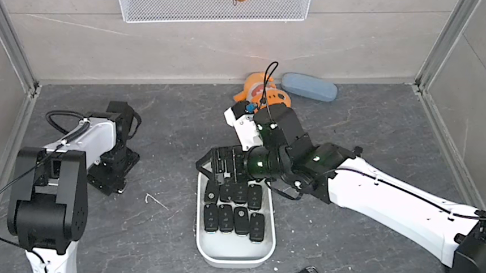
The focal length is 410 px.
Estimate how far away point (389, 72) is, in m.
1.26
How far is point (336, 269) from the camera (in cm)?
88.2
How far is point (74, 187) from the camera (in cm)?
56.4
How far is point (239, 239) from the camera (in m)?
0.92
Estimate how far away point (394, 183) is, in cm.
54.3
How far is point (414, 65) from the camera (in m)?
1.24
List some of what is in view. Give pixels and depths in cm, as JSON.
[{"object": "blue glasses case", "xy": [309, 86], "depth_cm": 117.9}]
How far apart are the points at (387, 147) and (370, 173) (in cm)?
57.5
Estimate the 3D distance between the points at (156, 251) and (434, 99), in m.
0.94
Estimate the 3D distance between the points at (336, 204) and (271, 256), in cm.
28.9
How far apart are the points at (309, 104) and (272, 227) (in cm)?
43.9
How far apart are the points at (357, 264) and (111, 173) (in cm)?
56.8
